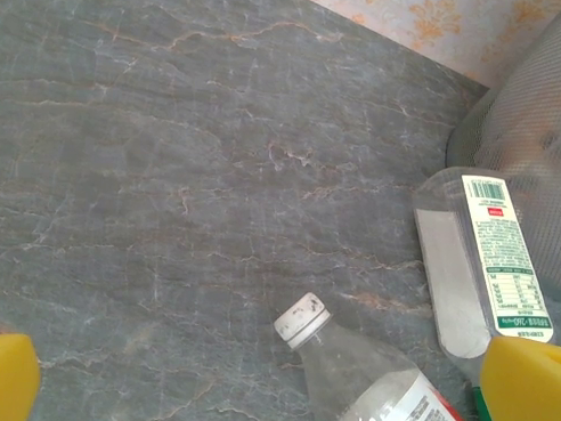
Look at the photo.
the bottle at (379, 412) in-plane fingertip correction: Right by 6.3 cm; down by 13.1 cm.
forward fingertip travel left to the bottle at (379, 412): 9.0 cm.
